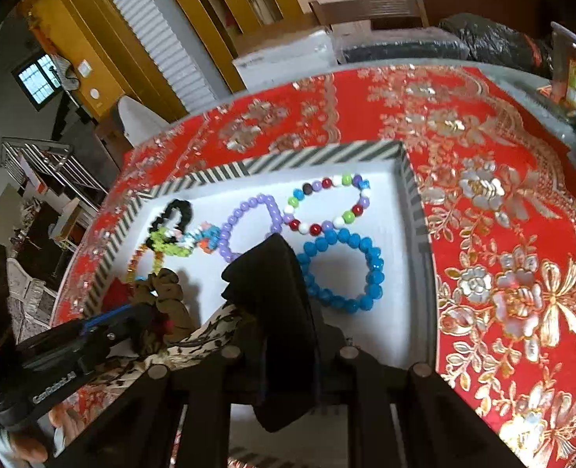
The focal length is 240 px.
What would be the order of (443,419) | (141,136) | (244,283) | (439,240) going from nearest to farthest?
(443,419) → (244,283) → (439,240) → (141,136)

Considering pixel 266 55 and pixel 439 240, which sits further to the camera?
pixel 266 55

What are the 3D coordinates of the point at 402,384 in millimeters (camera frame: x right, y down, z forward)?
(39, 50, 63)

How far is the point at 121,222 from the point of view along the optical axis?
26.2 cm

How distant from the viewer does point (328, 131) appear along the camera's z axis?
26.8 cm

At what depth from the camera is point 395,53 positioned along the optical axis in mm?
385

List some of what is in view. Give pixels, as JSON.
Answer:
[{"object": "blue bead bracelet", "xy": [343, 273]}]

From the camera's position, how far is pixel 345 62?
437mm

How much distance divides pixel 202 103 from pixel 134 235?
98.5 cm

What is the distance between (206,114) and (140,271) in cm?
37.2

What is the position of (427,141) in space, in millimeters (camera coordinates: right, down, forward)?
(144, -97, 206)

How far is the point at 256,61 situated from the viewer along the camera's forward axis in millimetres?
488

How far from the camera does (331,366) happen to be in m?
0.07

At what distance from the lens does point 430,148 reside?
7.88 inches

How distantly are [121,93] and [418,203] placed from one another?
1304mm

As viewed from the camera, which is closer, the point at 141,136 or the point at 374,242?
the point at 374,242

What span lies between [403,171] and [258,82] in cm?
53.5

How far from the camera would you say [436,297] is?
9.7 cm
